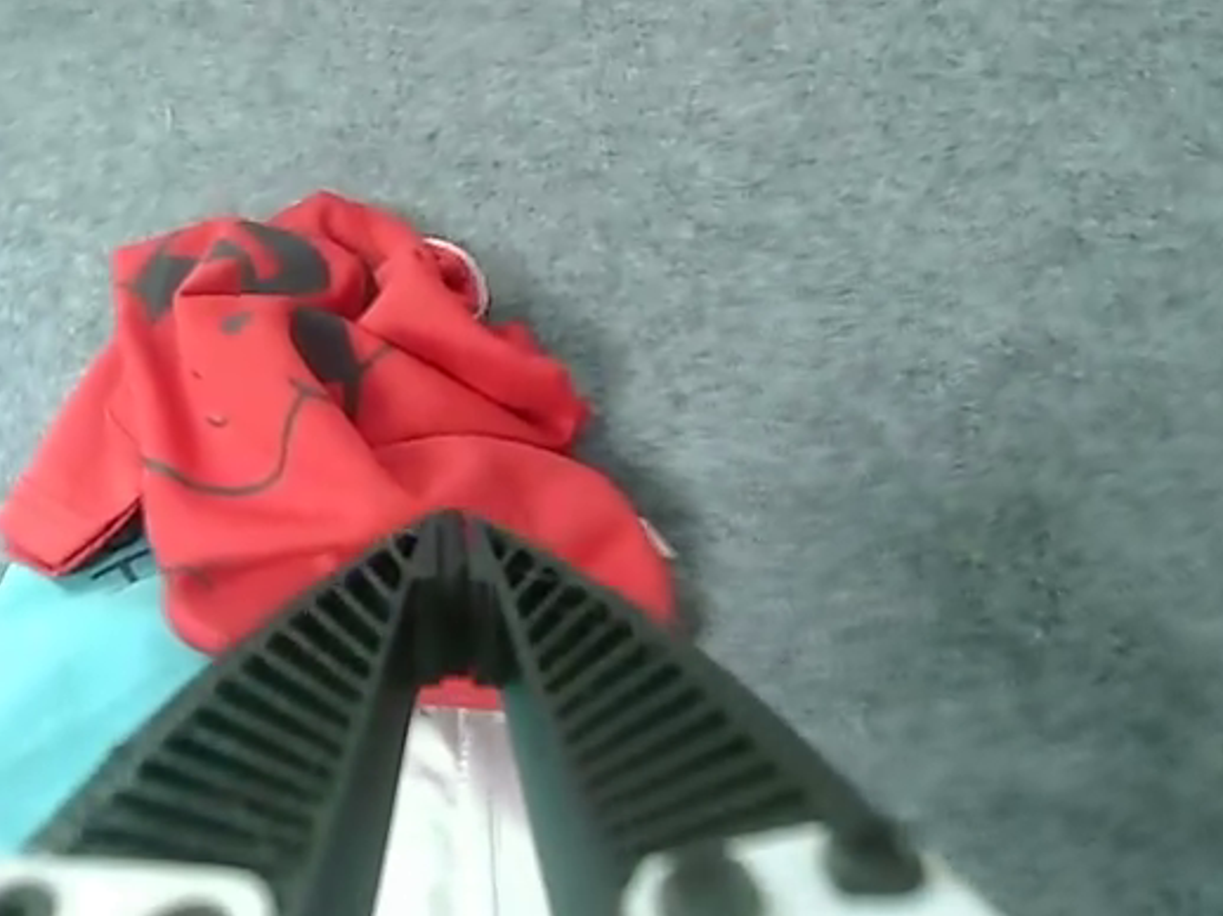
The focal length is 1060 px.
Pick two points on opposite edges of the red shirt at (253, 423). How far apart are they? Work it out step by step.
Actual size ~ 17.2 cm
Edges: (44, 439), (579, 399)
Size in pixels = sqrt((579 - 44)**2 + (439 - 399)**2) = 536 px
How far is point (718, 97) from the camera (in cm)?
38.9
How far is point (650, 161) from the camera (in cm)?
38.3
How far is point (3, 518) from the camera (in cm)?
32.8
